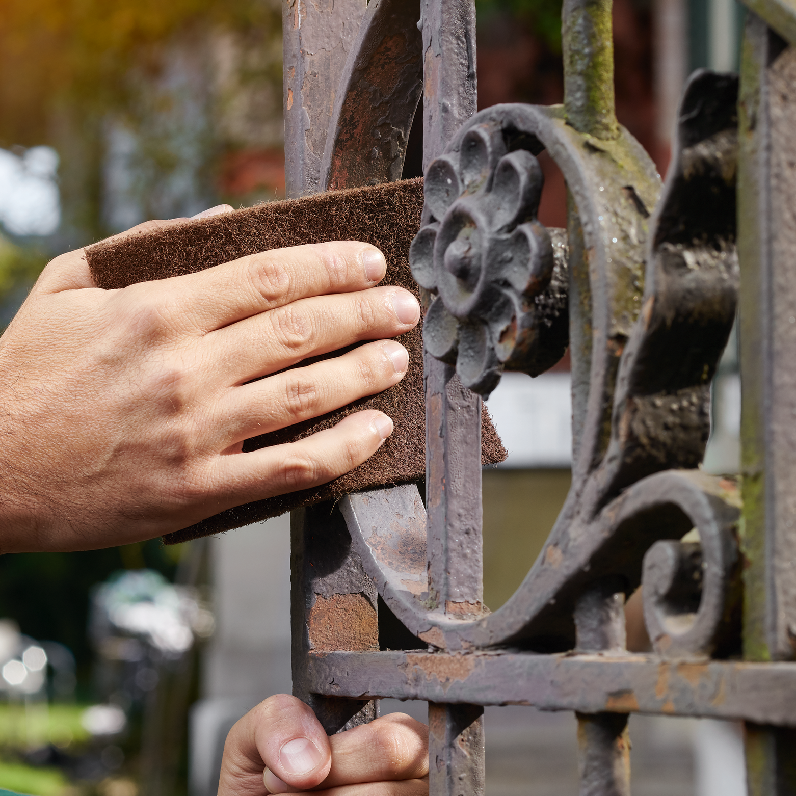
- width of the abrasive sanding sponge? Give it in mm.
- 125 millimeters
- I'm about to grab the vertical metal bar at pixel 330,609. How wide is it? Give it in mm.
- 35 millimeters
- Estimate the distance that separates the vertical metal bar at pixel 330,609 and the abrasive sanding sponge at pixel 298,229. Give it in mm.
- 153 millimeters
- What's the depth to the vertical metal bar at pixel 330,609? Give it in mm.
- 680 millimeters
- How far away does the abrasive sanding sponge sit from the point where this was shot? Give it in mm.
- 659 millimeters
